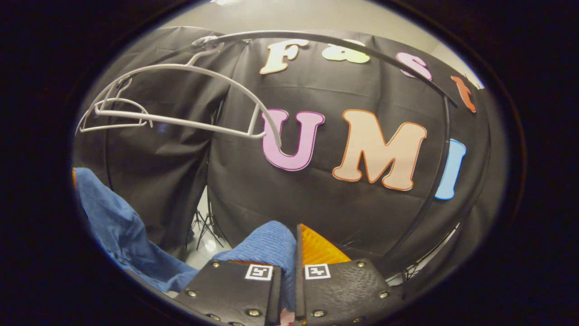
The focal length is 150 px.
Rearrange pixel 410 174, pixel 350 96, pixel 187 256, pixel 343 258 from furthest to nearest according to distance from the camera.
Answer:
1. pixel 187 256
2. pixel 350 96
3. pixel 410 174
4. pixel 343 258

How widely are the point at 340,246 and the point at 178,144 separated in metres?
0.945

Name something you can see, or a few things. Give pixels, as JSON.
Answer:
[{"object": "blue cloth", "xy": [122, 240]}]

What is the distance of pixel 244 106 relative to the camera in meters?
0.697

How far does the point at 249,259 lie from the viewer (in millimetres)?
74

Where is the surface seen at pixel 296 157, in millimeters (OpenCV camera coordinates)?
(23, -40, 582)

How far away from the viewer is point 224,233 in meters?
0.819

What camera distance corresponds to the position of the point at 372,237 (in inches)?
18.29

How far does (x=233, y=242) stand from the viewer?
782 mm

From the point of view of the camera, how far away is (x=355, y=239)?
494mm

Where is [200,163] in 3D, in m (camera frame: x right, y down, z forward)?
(-0.522, -0.022, 0.715)

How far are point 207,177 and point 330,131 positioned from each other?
2.460 ft

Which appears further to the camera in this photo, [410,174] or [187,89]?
[187,89]

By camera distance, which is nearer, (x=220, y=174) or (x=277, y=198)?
(x=277, y=198)

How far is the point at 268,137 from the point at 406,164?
59.1 centimetres

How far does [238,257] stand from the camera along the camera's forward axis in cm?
7.4

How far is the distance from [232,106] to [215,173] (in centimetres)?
46.3

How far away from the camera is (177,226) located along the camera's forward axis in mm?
613
